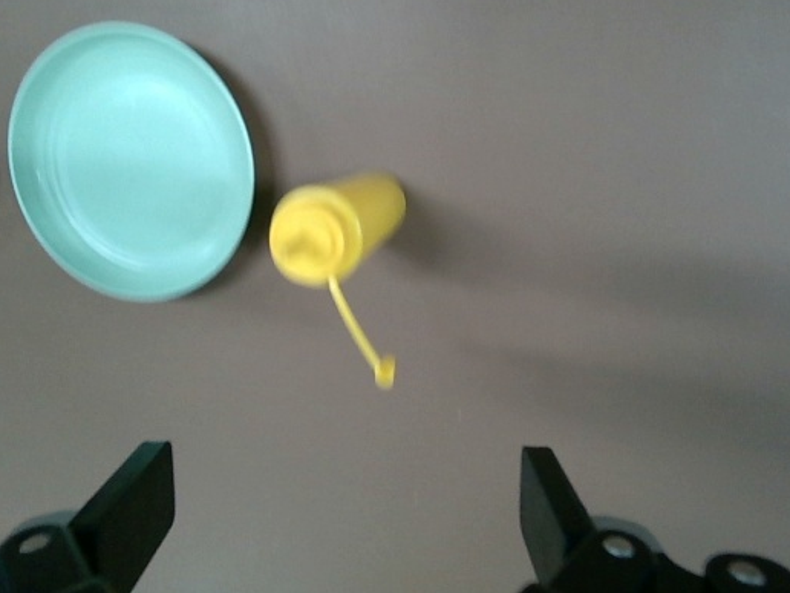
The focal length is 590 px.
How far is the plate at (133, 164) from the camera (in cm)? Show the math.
True size ≈ 20.2 cm
Edges: (67, 34), (194, 288)
Size in the image = √((194 − 67)² + (288 − 34)²) = 284 px
Depth = focal length × true size / size in the image = 590 × 20.2 / 284 = 42.0 cm
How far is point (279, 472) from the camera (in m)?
0.490
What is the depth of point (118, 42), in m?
0.421
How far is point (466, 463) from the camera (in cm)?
45.5
